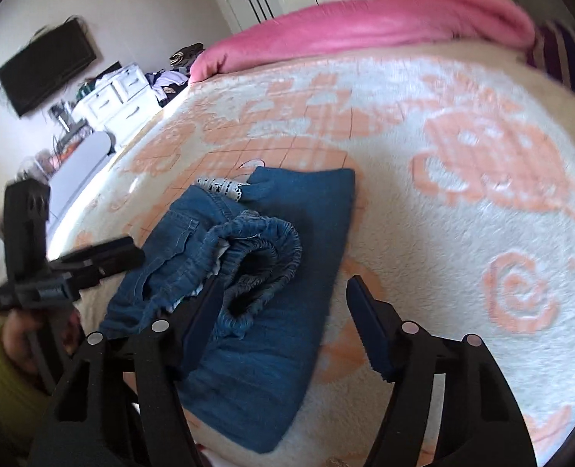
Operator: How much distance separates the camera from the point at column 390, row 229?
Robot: It's 178 mm away.
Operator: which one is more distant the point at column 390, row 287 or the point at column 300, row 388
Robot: The point at column 390, row 287 is more distant.
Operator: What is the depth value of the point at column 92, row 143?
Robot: Estimated at 1006 mm.
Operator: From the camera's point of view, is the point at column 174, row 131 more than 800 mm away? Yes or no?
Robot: no
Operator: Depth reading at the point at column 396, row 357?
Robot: Its depth is about 65 mm.
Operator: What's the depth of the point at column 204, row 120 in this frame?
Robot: 479 mm.
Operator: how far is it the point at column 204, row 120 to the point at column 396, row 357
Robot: Roughly 560 mm in a straight line.
